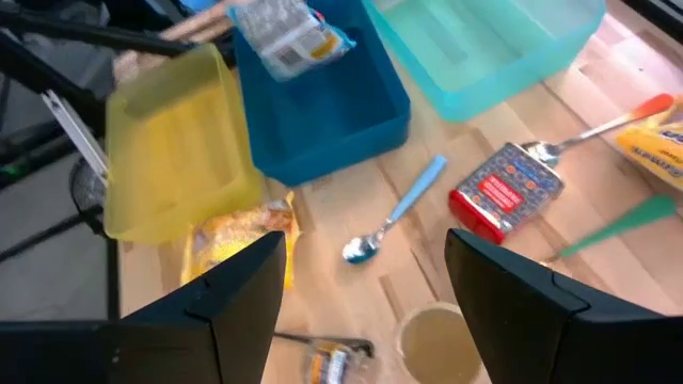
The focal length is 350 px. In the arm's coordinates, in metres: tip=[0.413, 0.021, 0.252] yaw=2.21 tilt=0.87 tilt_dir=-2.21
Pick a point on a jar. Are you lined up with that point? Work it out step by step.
Jar: at (433, 341)
Going straight down, the gripper lands at: (428, 309)
Gap right in the image ~ 0.001 m
Gap up in the image ~ -0.020 m
Image right, in the arm's axes = (cos(yaw), sin(yaw)) = (cos(2.21), sin(2.21)) = (-0.597, 0.803)
Image up, in the arm's axes = (-sin(yaw), cos(yaw)) = (-0.803, -0.597)
Move = gap right * image right + gap up * image up = 0.001 * (-0.597, 0.803) + (-0.020) * (-0.803, -0.597) = (0.015, 0.013) m
New position = tip + move = (0.413, 0.021) + (0.015, 0.013) = (0.428, 0.034) m
Distance to move = sqrt(0.015**2 + 0.013**2) = 0.01985 m
Lined up (within 0.02 m)? 0.01985 < 0.02, so yes
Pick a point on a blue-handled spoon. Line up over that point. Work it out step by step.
Blue-handled spoon: at (395, 218)
Going straight down, the gripper lands at: (428, 309)
Gap right in the image ~ -0.035 m
Gap up in the image ~ 0.111 m
Image right, in the arm's axes = (cos(yaw), sin(yaw)) = (cos(2.21), sin(2.21)) = (-0.597, 0.803)
Image up, in the arm's axes = (-sin(yaw), cos(yaw)) = (-0.803, -0.597)
Move = gap right * image right + gap up * image up = -0.035 * (-0.597, 0.803) + 0.111 * (-0.803, -0.597) = (-0.068, -0.094) m
New position = tip + move = (0.413, 0.021) + (-0.068, -0.094) = (0.345, -0.073) m
Distance to move = sqrt((-0.068)**2 + (-0.094)**2) = 0.116 m
Lined up before moving (within 0.02 m)? 0.116 >= 0.02, so no
